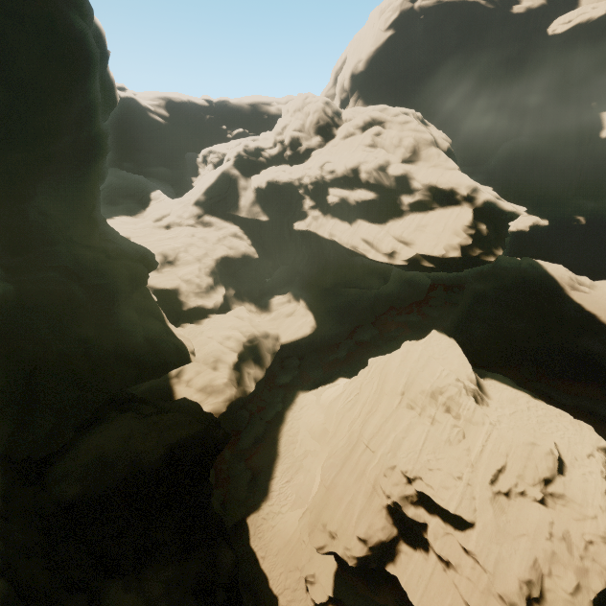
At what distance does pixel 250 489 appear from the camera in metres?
22.1

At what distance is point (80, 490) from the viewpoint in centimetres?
1182

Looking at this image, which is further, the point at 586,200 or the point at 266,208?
the point at 586,200

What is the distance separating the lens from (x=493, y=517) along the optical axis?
14802 mm

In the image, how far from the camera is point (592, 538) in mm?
14227

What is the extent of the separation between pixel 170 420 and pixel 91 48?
1885cm

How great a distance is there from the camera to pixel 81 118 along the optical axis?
53.2 feet

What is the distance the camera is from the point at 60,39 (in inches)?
561

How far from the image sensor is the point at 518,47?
57.9 metres

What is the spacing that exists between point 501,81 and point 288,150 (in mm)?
49610

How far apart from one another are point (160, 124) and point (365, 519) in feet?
204

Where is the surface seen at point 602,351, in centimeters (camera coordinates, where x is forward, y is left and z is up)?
(2671, -2606, -419)

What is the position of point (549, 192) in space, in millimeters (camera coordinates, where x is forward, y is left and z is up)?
(52086, -41961, 18877)

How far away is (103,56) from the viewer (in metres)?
22.4

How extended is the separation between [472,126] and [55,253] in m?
75.5

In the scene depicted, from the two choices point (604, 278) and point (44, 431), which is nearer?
point (44, 431)

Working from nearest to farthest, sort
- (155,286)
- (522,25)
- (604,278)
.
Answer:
1. (155,286)
2. (604,278)
3. (522,25)

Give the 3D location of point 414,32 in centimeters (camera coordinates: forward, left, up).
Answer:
(6377, -2329, 5656)

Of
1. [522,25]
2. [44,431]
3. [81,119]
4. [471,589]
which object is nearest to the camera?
[44,431]

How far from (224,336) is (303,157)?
88.9ft

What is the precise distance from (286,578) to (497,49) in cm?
8436

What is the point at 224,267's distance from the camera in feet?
115

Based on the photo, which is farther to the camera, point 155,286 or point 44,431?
point 155,286
